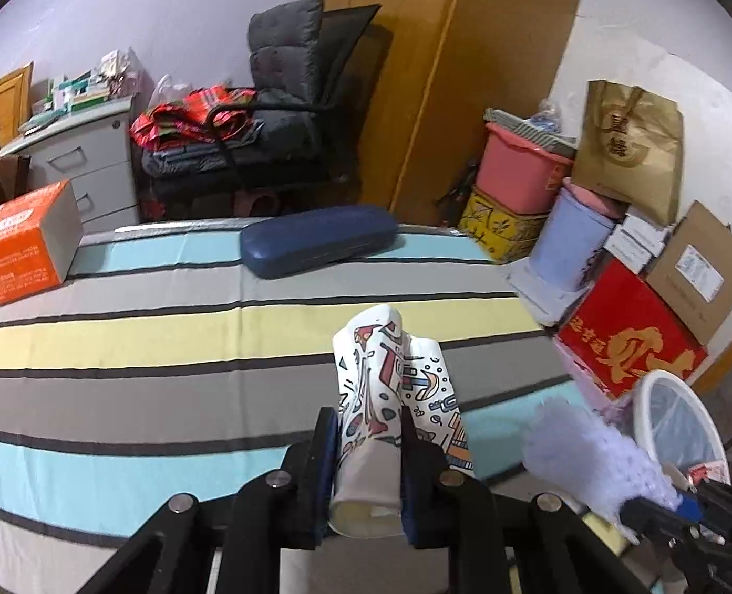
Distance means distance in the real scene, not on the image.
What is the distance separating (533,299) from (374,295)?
27.54 inches

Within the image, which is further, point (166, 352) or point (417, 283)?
point (417, 283)

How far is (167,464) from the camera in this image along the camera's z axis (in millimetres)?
122

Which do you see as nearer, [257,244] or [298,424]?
[298,424]

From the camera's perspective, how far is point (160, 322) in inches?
7.35

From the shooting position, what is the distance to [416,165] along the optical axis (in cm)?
75.9

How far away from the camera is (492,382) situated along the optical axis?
0.689 ft

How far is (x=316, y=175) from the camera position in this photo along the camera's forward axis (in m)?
0.760

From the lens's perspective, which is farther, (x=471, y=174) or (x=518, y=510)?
(x=471, y=174)

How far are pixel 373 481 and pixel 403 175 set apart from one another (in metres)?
0.774

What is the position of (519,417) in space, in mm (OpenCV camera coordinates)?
(105, 80, 191)

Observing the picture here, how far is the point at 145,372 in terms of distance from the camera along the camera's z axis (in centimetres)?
15.7

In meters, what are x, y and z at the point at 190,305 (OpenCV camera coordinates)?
(-0.123, 0.003, 0.204)

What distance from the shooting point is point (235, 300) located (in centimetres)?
21.6

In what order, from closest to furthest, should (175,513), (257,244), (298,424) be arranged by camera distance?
(175,513) < (298,424) < (257,244)

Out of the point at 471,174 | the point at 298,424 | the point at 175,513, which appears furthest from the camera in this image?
the point at 471,174

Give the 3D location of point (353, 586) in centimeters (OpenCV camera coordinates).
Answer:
(-0.5, 12.6, 10.0)

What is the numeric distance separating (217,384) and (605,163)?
0.861 m

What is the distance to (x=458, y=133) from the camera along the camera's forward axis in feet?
2.437

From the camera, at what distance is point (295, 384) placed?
0.177 m

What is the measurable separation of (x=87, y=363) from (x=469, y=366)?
0.263m

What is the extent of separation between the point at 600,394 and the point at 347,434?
94.9 centimetres

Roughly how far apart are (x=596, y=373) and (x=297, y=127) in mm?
1023
